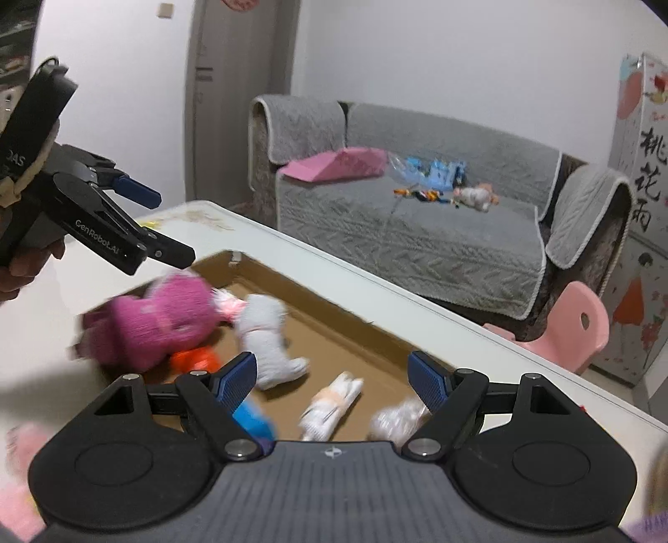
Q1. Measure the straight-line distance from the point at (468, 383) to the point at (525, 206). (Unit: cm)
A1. about 137.2cm

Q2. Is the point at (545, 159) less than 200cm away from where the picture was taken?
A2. yep

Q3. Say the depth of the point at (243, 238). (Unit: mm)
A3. about 532mm

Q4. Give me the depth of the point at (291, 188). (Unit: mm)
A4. about 1262mm

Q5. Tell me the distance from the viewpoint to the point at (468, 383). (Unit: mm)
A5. about 84mm

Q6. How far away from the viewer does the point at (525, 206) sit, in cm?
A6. about 113.0cm

